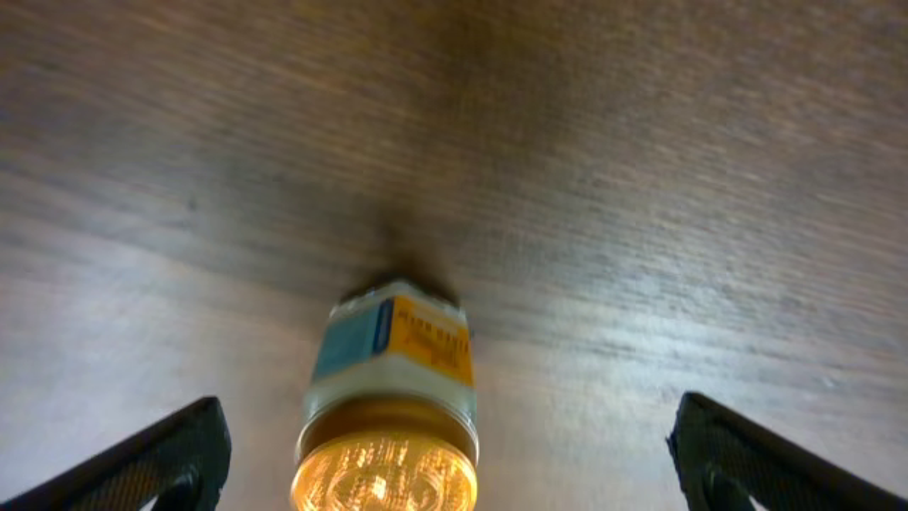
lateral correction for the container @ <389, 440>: Left
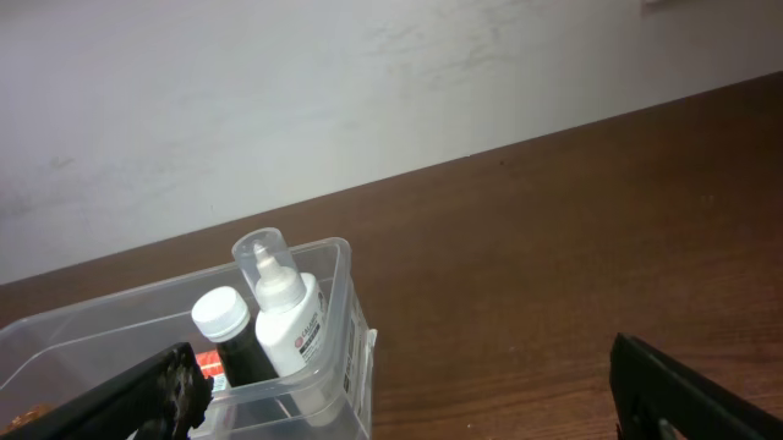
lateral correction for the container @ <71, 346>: Left
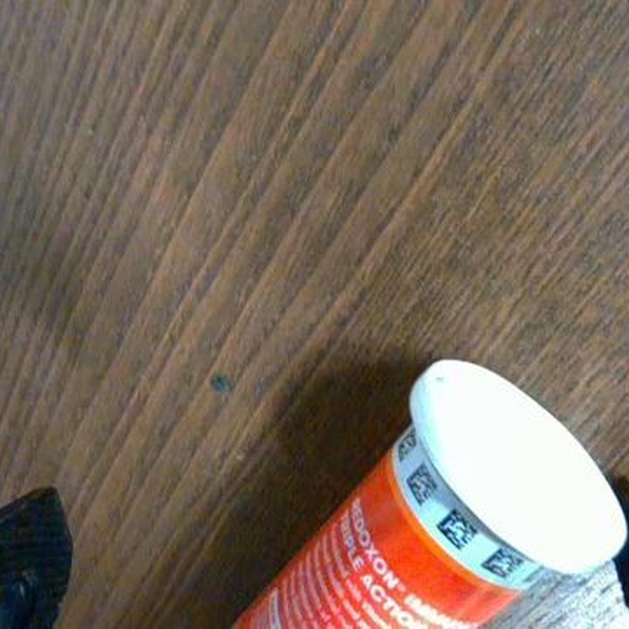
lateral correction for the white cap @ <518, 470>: Right
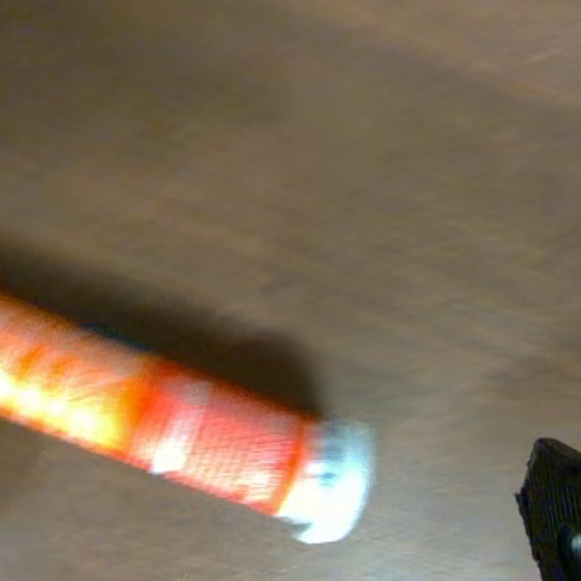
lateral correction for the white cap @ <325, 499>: Right
